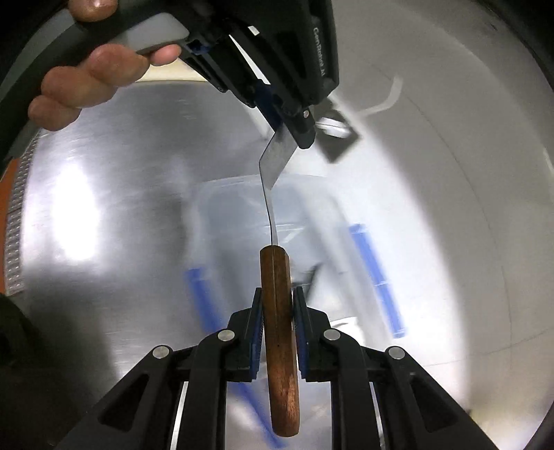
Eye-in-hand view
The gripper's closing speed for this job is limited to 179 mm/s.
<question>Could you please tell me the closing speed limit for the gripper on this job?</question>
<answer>The gripper's closing speed limit is 179 mm/s.</answer>
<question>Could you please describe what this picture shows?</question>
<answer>A wooden-handled tool with a thin metal blade is held up close to the camera between black gripper parts, with a hand at the upper left and a blurry clear plastic bin with blue side pieces on a grey surface behind it.</answer>
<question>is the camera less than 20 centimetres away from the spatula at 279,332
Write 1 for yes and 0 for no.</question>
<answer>1</answer>
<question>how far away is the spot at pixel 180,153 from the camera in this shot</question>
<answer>42.4 centimetres</answer>
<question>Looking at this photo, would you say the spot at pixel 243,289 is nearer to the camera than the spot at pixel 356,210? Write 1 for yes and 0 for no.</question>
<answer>1</answer>
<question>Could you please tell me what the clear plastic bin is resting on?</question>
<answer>The clear plastic bin is on a shiny grey surface.</answer>
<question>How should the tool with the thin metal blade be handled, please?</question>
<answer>Please hold it firmly by its wooden handle and avoid bending the thin metal blade.</answer>
